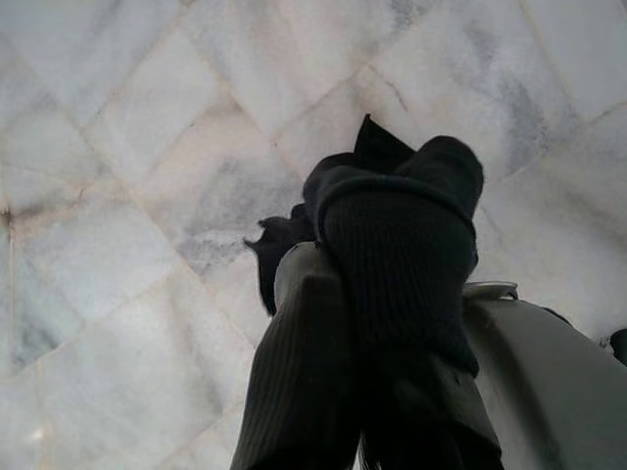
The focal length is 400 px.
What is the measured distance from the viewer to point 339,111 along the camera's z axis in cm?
64.1

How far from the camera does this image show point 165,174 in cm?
71.5

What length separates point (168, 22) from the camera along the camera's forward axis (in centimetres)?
69.3

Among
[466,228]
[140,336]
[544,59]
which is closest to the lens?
[466,228]

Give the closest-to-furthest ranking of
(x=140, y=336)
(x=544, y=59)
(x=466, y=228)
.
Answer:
(x=466, y=228) < (x=544, y=59) < (x=140, y=336)

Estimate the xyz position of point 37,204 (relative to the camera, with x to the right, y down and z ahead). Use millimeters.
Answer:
(-537, -59, 772)

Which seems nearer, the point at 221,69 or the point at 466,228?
the point at 466,228

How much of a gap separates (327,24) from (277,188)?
27.7 centimetres

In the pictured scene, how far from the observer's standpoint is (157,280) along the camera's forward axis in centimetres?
73.3

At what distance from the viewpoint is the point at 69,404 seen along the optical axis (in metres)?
0.790

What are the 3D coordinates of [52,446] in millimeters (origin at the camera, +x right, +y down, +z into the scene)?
(-529, 430, 807)

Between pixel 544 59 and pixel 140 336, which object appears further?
pixel 140 336

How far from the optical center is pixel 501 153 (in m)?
0.606

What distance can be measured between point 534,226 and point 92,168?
0.774 metres

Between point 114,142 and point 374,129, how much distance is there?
0.481 meters

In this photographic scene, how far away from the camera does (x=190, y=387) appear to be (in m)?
0.738

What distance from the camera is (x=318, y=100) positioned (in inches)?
25.47

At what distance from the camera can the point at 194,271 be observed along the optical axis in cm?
71.9

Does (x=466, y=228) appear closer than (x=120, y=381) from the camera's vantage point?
Yes

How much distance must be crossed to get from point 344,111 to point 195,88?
26.4 centimetres

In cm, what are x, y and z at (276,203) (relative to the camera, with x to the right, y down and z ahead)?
(-6.5, -5.4, 68.6)

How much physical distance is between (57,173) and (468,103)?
752 mm

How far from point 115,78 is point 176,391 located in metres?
0.592
